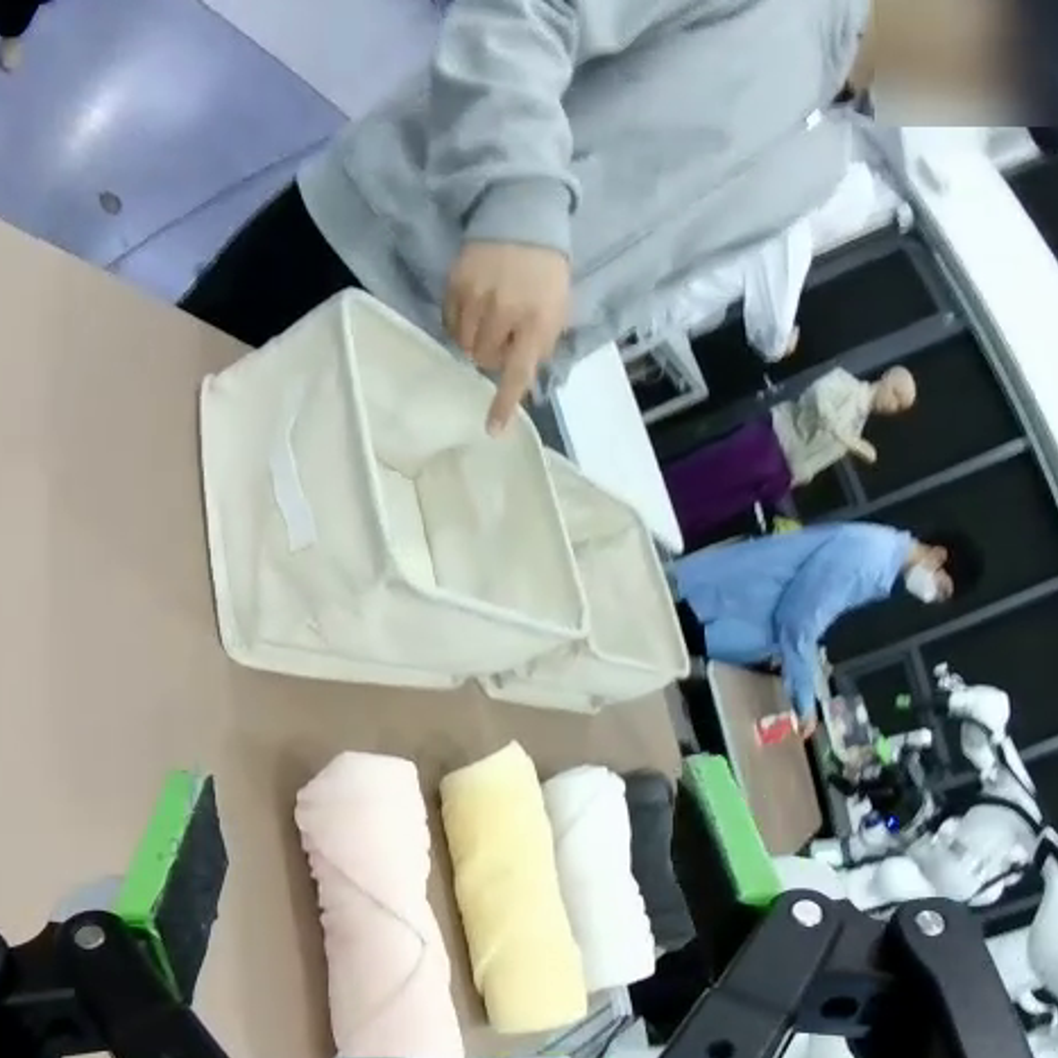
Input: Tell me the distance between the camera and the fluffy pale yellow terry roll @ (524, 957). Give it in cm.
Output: approx. 55.0 cm
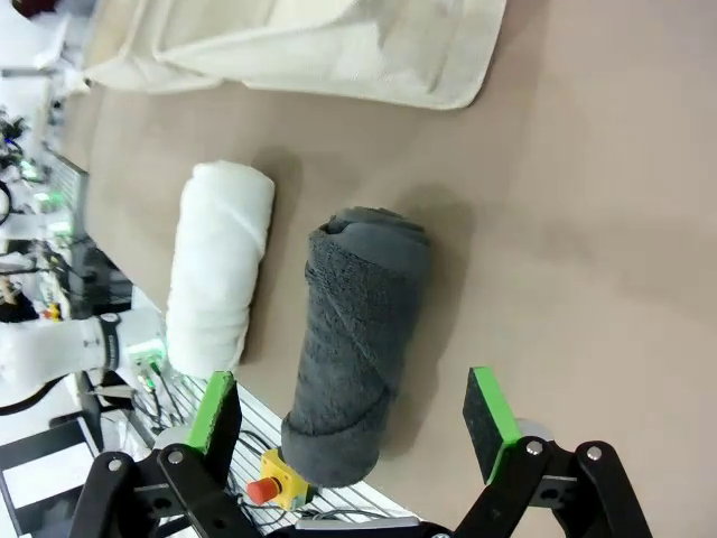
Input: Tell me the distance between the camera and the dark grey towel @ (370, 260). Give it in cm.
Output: approx. 23.3 cm
